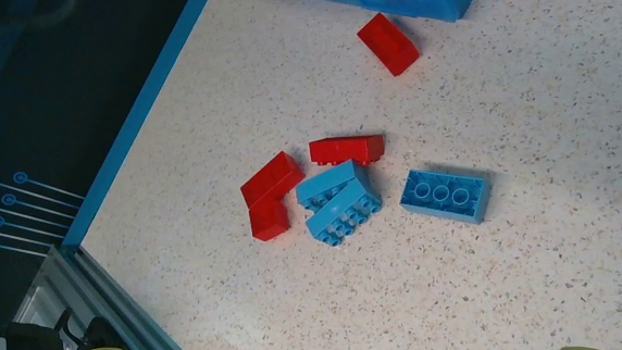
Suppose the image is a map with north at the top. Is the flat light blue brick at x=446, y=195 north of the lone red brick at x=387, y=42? no
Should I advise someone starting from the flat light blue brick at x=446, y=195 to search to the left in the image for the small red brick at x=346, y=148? yes
